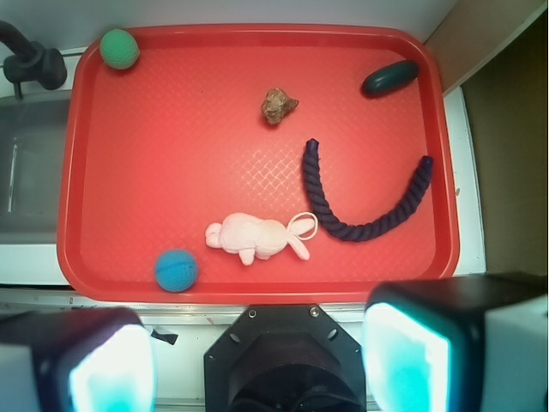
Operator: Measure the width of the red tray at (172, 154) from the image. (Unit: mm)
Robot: My estimate is 407mm.
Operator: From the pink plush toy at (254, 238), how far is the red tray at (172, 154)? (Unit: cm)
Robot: I'd say 12.6cm.
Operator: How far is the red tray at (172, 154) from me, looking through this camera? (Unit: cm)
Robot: Roughly 29.8cm.
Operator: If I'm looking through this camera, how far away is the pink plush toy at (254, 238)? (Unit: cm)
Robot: The pink plush toy at (254, 238) sits about 26.3cm away.
